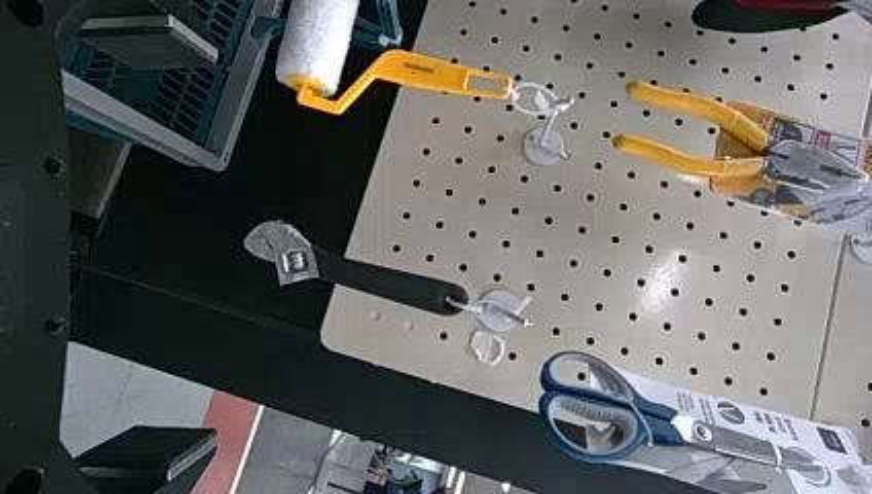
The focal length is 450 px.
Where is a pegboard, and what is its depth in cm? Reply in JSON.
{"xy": [677, 283], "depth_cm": 36.6}
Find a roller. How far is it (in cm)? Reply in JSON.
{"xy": [315, 42], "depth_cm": 28.7}
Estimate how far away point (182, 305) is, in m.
0.42
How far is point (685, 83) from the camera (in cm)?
38.7
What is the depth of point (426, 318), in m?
0.36
